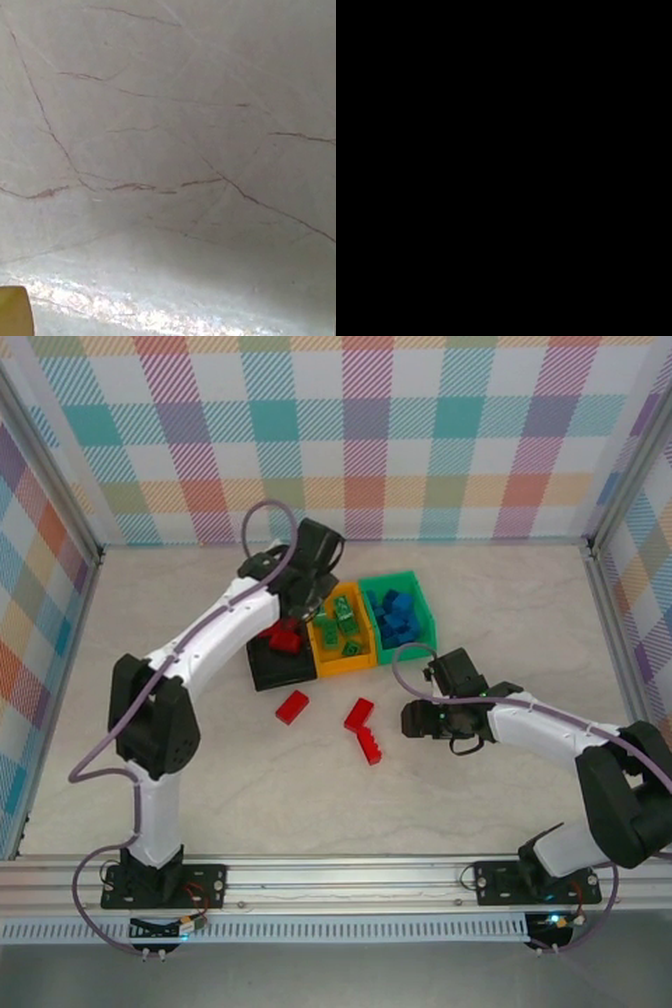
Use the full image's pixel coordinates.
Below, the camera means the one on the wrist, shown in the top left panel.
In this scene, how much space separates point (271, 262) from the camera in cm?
11.8

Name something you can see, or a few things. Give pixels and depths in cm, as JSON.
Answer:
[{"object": "table", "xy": [285, 68], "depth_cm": 10.9}]

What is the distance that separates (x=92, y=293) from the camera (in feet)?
0.436

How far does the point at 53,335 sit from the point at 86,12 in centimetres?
8.4

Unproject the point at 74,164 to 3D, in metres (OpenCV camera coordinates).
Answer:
(-0.023, -0.001, 0.128)

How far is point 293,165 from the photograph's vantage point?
113mm

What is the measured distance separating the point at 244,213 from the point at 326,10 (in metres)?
0.048

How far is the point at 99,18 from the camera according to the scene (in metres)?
0.120

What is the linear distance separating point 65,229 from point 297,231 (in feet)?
0.189

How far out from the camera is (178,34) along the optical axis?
11.5 cm

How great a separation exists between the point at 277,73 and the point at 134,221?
0.049 m

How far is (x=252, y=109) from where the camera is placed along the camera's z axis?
113 mm

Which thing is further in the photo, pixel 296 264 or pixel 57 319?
pixel 57 319

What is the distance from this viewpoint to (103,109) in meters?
0.124

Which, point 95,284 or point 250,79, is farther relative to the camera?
point 95,284

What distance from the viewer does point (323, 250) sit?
0.373 ft

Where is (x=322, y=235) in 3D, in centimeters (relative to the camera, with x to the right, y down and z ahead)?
(3.4, 1.5, 11.3)
